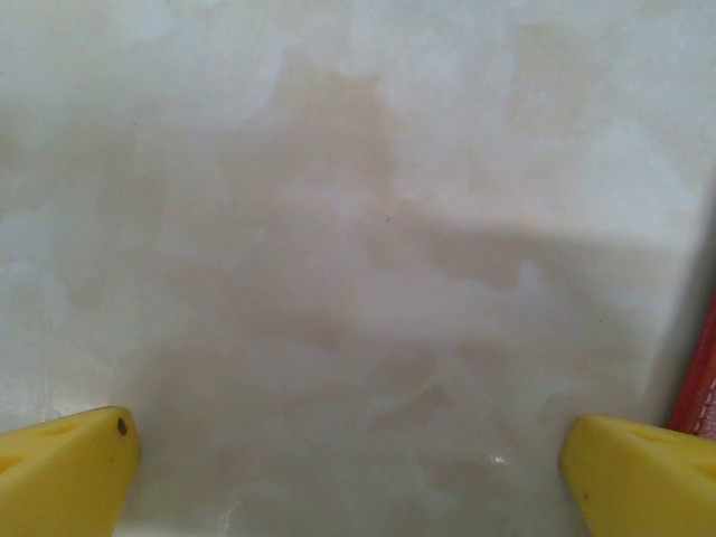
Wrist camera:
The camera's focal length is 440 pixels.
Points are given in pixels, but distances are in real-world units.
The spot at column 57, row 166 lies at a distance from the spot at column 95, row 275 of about 2.5 cm.
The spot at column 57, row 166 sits 9.4 cm from the camera.
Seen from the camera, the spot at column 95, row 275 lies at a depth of 9.5 cm.
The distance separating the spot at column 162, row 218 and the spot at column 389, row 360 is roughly 5.7 cm.
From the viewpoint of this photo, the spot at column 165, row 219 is 9.3 cm away.
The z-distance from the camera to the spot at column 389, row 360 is 9.2 cm.
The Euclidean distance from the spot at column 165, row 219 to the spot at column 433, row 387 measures 6.7 cm.
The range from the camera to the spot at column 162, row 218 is 9.3 cm.
